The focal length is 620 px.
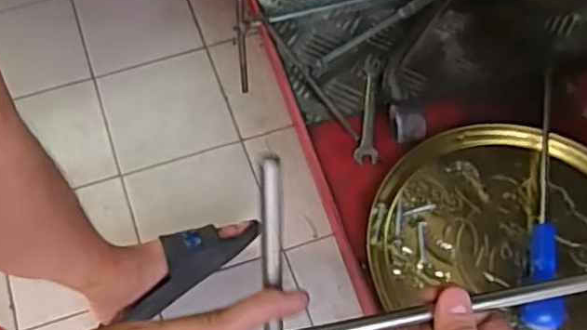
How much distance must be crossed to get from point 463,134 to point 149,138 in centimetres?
54.2

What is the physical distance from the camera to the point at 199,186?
38.54 inches

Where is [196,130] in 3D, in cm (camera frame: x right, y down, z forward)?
(-16.0, -5.5, 101.7)

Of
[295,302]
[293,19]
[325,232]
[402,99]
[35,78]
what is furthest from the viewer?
[35,78]

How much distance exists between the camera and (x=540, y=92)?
26.84 inches

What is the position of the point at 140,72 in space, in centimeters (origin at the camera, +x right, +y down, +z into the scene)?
(-26.4, -15.6, 106.3)

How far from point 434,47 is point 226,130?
1.389 ft

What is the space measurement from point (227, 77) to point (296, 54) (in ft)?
1.372

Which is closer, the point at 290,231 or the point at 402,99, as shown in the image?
the point at 402,99

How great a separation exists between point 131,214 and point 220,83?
273 millimetres

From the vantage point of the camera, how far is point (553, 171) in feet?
2.046

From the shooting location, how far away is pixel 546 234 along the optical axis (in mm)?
566

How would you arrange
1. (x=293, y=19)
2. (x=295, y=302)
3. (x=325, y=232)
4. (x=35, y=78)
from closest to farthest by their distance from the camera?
(x=295, y=302)
(x=293, y=19)
(x=325, y=232)
(x=35, y=78)

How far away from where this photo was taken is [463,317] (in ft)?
1.031

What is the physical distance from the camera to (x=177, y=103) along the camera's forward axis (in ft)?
3.408

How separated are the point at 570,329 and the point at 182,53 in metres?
0.768

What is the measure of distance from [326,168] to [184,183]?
0.408 metres

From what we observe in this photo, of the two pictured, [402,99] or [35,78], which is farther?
[35,78]

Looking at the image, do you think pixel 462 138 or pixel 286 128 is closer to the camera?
pixel 462 138

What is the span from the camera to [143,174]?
3.176 ft

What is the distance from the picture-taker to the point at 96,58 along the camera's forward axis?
106.8 cm

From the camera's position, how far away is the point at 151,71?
106.8 centimetres

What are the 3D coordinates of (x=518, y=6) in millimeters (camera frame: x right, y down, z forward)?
(250, -175, 747)
